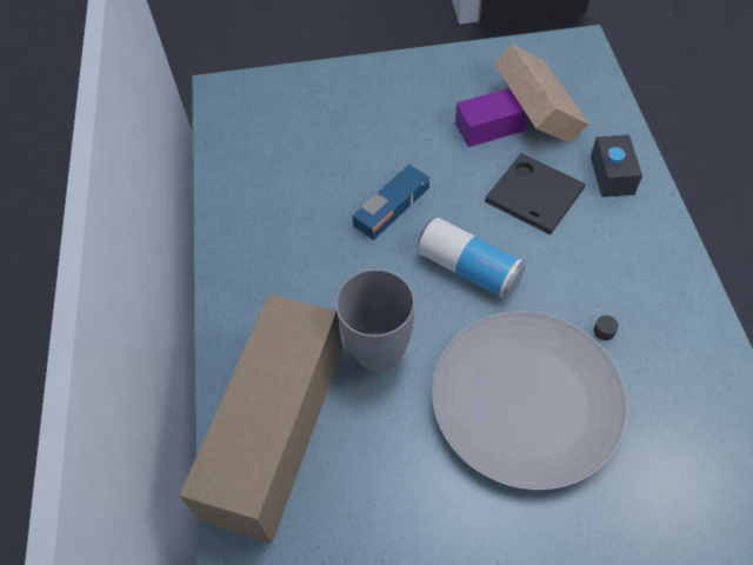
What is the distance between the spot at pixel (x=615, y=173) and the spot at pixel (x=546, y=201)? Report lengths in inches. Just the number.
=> 4
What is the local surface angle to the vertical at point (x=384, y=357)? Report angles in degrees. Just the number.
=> 6
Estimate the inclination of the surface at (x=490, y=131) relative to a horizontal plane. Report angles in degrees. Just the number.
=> 90
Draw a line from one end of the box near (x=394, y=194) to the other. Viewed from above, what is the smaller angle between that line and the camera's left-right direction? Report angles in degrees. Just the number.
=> 49
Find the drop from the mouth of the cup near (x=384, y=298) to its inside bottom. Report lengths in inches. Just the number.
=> 4
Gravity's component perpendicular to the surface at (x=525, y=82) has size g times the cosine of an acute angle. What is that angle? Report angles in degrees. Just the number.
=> 50
